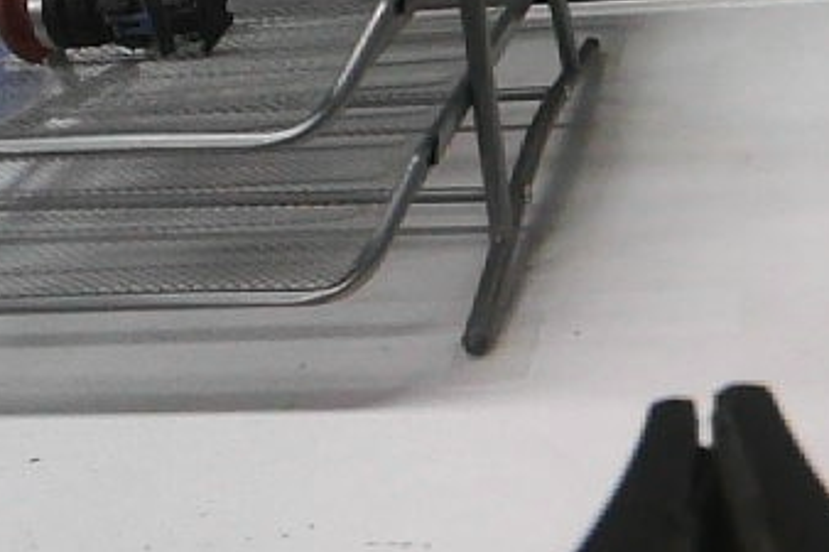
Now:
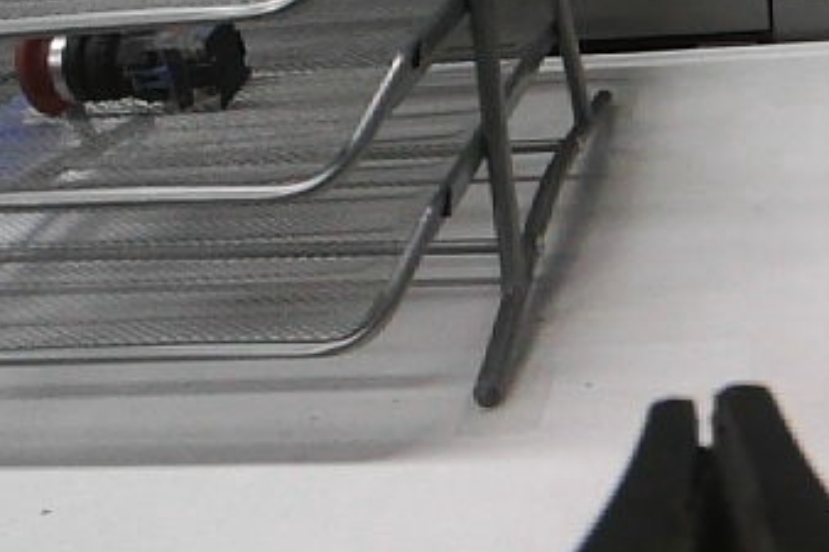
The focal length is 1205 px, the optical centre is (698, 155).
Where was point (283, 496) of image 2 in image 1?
[272, 444]
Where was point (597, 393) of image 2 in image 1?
[585, 341]
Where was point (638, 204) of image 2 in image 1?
[627, 152]
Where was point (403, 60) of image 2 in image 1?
[387, 6]
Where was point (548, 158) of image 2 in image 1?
[535, 106]
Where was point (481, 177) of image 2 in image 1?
[468, 126]
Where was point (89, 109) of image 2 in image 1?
[70, 55]
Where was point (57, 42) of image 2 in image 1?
out of view
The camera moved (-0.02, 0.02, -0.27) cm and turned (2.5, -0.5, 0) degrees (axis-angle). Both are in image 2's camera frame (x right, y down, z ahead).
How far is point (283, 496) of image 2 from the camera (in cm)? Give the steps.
Same point in image 1: (272, 444)
Lens distortion: small
Corrected for the turn = (272, 444) rotated by (-2.5, 0.5, 0) degrees = (279, 499)
Disparity in x = 279 − 283 = -4 px, too small to triangulate
Estimated depth ≈ 41.2 cm
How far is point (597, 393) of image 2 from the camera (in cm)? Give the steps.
Same point in image 1: (585, 341)
Lens distortion: small
Corrected for the turn = (585, 341) rotated by (-2.5, 0.5, 0) degrees = (595, 395)
Disparity in x = 595 − 597 = -2 px, too small to triangulate
Estimated depth ≈ 44.9 cm
